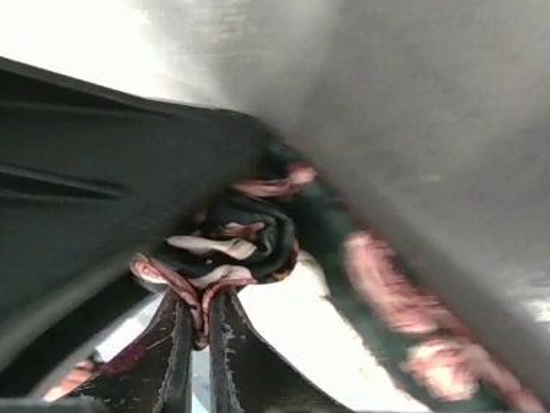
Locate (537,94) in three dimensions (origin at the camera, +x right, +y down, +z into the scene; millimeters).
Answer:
(35, -15, 80)

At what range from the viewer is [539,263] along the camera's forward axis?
0.318ft

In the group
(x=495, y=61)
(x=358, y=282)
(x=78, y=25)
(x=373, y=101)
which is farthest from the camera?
(x=78, y=25)

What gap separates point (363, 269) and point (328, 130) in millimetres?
32

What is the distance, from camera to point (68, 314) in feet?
0.439

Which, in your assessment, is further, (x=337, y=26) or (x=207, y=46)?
(x=207, y=46)

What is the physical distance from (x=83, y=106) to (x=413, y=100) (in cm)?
6.9

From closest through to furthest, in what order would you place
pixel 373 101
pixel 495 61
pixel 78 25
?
pixel 495 61 → pixel 373 101 → pixel 78 25

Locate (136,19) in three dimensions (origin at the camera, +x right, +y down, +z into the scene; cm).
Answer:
(-4.0, -5.4, 16.0)

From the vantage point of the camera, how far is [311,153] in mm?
130

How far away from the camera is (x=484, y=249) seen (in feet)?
0.344

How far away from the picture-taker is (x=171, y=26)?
14.7 centimetres

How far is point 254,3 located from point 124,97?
0.034 m

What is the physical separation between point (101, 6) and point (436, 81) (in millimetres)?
121

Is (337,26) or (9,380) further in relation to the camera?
(9,380)

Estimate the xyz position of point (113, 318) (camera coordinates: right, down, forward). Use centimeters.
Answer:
(-4.2, 2.9, 14.2)

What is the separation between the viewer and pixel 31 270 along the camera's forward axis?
0.102 meters

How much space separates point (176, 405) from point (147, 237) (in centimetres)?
4.5

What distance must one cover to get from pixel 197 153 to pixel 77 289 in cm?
3.8

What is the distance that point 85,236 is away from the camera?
10.8cm

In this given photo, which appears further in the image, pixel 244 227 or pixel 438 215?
pixel 244 227

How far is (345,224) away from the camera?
131 millimetres

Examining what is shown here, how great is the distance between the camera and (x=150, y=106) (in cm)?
12.3
